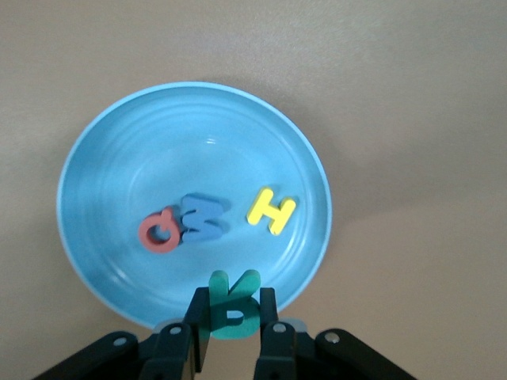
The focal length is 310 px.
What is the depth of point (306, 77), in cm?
22.4
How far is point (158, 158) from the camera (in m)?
0.227
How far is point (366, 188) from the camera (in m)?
0.250
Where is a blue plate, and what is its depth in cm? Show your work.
Pixel: (173, 140)
Endpoints: (57, 220), (326, 182)
Span in the image = sqrt((326 - 57)^2 + (220 - 182)^2) = 272 px
Real span ≈ 19.3 cm
Distance from the camera = focal length * real span / span in the image = 310 * 19.3 / 272 = 22.0 cm
